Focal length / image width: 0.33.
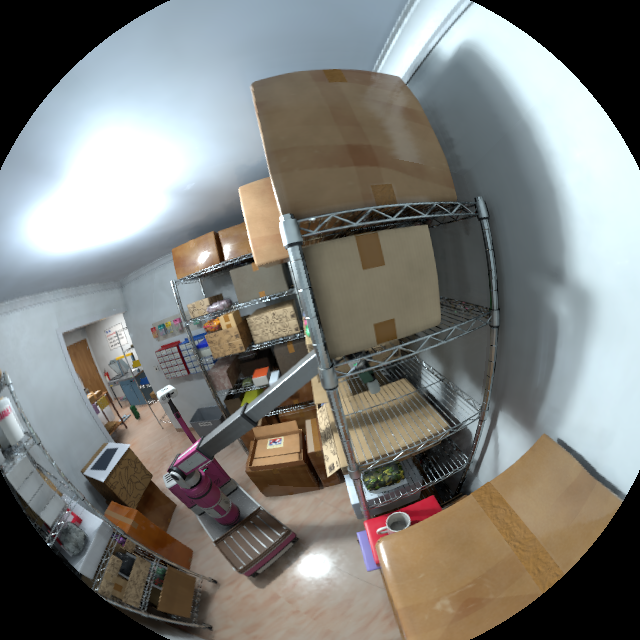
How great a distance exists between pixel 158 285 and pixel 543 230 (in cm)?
317.3

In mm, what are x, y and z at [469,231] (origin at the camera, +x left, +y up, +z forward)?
(-442, 261, 483)

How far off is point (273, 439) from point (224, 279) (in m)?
1.771

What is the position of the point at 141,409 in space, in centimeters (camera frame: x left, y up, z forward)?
(420.8, -211.0, 345.6)

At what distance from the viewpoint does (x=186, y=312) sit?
88.75 inches

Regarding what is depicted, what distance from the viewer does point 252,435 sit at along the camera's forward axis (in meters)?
1.750

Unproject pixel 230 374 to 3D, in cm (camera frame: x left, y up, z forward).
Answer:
(88.3, -53.8, 192.9)

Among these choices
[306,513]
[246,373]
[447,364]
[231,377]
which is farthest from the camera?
[246,373]

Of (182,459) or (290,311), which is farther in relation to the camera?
(290,311)

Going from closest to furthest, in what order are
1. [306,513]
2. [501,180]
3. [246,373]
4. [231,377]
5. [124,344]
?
[501,180], [306,513], [231,377], [246,373], [124,344]

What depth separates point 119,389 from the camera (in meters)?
4.079

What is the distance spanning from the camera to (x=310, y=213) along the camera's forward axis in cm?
35.9

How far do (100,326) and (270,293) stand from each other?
19.653ft

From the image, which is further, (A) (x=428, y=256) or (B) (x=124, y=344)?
(B) (x=124, y=344)

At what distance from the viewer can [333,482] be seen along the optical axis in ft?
4.930

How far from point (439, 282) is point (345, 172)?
0.579 metres

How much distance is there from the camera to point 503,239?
368 mm

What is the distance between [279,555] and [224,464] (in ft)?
4.582

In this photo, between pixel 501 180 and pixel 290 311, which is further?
pixel 290 311

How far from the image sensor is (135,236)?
114.6 cm

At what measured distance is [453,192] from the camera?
0.368 meters

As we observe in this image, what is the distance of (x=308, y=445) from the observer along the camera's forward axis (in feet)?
4.781

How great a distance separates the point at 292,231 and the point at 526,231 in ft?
1.696
